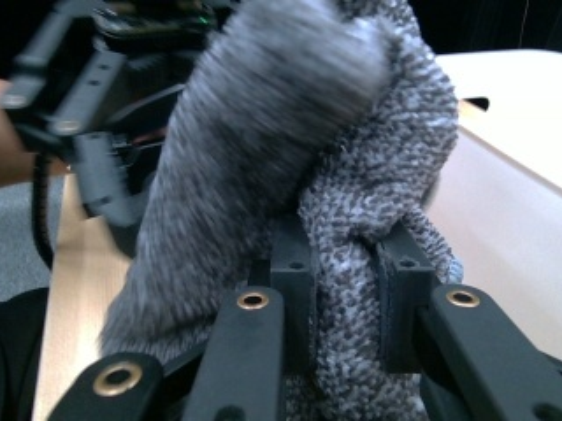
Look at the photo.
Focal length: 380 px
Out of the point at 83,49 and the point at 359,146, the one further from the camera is the point at 83,49.
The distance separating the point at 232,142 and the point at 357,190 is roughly 36 millimeters.
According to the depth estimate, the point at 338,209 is 82 millimeters from the camera.
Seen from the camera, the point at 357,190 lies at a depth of 82 millimeters.
